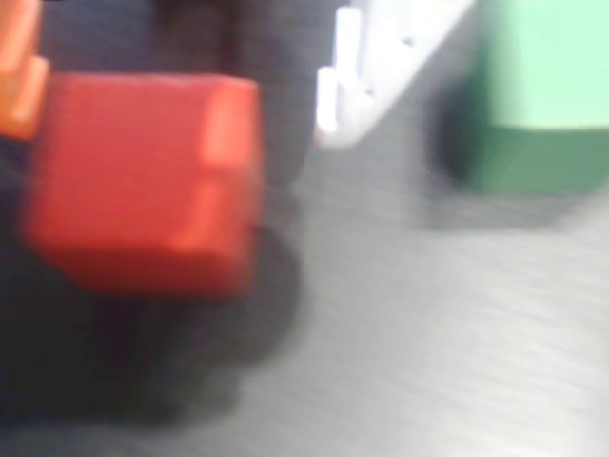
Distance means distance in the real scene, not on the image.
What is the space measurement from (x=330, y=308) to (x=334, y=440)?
0.02m

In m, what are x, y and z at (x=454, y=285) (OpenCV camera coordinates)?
(0.017, 0.008, 0.081)

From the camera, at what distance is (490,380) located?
78mm

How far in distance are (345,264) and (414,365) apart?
1.5cm

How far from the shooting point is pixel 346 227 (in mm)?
82

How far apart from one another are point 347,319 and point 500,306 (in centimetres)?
2.0

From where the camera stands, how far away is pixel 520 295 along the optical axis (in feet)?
0.27

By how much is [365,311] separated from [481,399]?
1.8 centimetres

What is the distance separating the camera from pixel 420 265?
81 millimetres

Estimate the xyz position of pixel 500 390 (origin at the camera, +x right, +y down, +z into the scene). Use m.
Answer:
(0.022, 0.021, 0.077)

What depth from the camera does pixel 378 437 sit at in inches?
2.92

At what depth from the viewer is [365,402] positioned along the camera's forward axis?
0.248 feet

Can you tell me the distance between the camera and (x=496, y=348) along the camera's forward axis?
0.08m

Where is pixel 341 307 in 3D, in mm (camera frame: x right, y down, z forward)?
(2, 10, 79)

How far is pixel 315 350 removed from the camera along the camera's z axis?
0.08 metres

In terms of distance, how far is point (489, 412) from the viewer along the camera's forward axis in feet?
0.25
